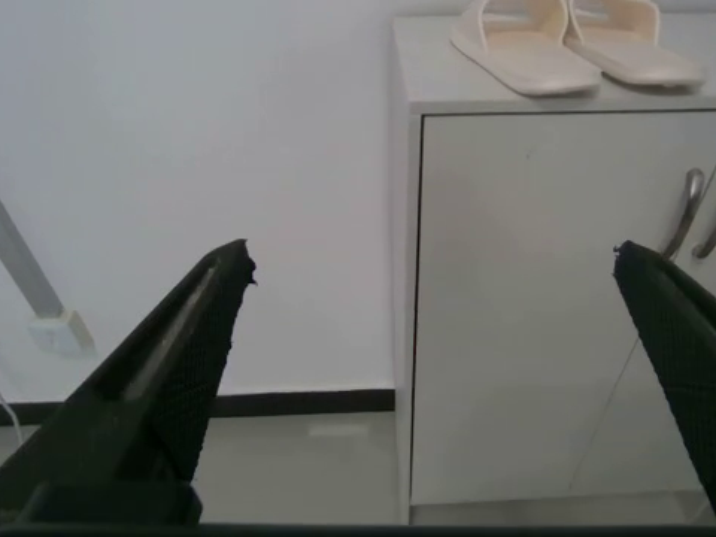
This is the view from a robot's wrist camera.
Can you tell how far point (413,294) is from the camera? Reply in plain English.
In this image, the depth of point (413,294) is roughly 0.404 meters.
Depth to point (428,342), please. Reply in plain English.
In camera coordinates, point (428,342) has a depth of 0.444 meters.
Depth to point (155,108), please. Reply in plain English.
The camera is separated from point (155,108) by 0.566 meters.
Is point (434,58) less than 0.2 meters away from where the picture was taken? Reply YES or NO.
NO
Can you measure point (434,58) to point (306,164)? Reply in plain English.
Going straight from point (434,58) to point (306,164) covers 0.260 meters.
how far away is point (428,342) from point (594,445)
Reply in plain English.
The distance from point (594,445) to point (428,342) is 0.313 meters.
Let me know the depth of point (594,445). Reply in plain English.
From the lens, point (594,445) is about 0.586 meters away.
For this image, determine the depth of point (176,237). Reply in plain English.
Measured from the camera, point (176,237) is 0.665 meters away.
